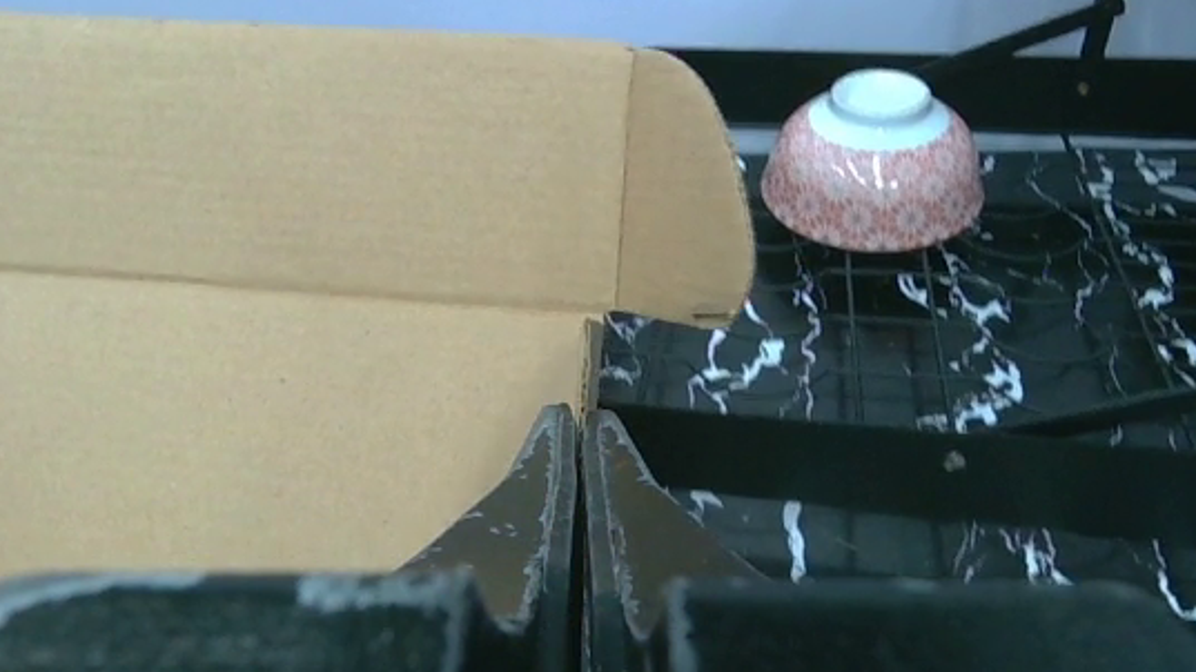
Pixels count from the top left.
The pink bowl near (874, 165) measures 10.4 cm across.
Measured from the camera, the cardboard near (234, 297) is 20.3 cm away.
